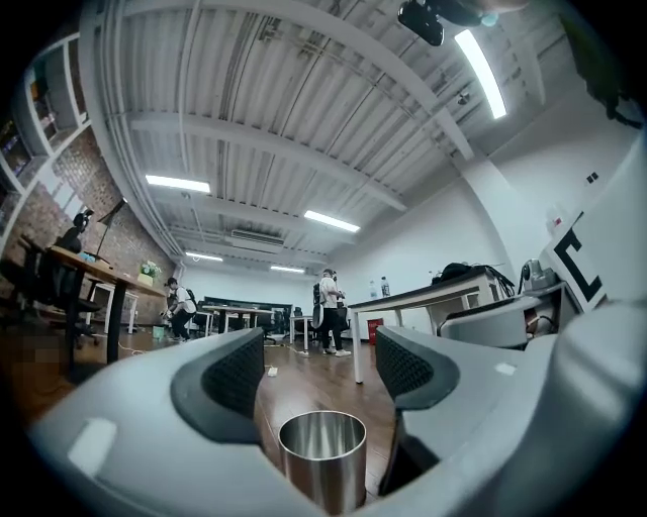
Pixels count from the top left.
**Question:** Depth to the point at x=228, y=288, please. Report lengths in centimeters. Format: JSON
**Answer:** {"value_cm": 458.0}

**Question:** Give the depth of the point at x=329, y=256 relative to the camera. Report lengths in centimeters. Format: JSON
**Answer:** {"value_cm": 563.5}

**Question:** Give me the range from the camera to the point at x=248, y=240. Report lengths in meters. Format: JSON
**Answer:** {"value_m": 3.748}

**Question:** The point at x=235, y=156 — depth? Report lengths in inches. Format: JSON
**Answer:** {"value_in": 79.6}

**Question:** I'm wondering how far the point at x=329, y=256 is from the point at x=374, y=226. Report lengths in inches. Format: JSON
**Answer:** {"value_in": 90.6}

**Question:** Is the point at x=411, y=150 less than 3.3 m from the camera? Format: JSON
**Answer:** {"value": true}

